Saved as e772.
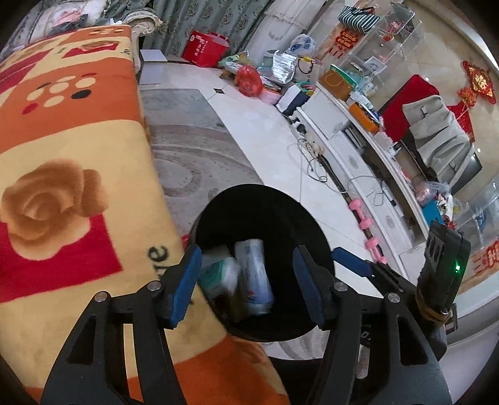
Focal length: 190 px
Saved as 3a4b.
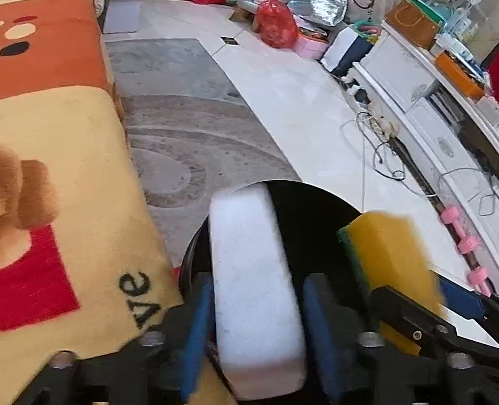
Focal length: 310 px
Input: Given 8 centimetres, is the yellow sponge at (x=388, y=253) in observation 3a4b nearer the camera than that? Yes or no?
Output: no
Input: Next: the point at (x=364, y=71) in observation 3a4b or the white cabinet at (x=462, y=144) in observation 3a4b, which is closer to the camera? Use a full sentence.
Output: Measured from the camera, the closer of the point at (x=364, y=71) in observation 3a4b and the white cabinet at (x=462, y=144) in observation 3a4b is the white cabinet at (x=462, y=144) in observation 3a4b.
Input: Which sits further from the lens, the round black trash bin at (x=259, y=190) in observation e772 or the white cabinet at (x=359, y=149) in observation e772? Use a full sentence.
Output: Comparing the white cabinet at (x=359, y=149) in observation e772 with the round black trash bin at (x=259, y=190) in observation e772, the object at greater depth is the white cabinet.
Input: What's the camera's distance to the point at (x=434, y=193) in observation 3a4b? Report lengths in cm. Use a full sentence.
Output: From the lens, the point at (x=434, y=193) in observation 3a4b is about 131.6 centimetres away.
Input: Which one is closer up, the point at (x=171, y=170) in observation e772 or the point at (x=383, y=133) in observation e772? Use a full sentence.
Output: Depth-wise, of the point at (x=171, y=170) in observation e772 and the point at (x=383, y=133) in observation e772, the nearer is the point at (x=171, y=170) in observation e772.
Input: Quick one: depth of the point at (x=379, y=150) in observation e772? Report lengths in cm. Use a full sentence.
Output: By my estimate, the point at (x=379, y=150) in observation e772 is 108.1 centimetres from the camera.
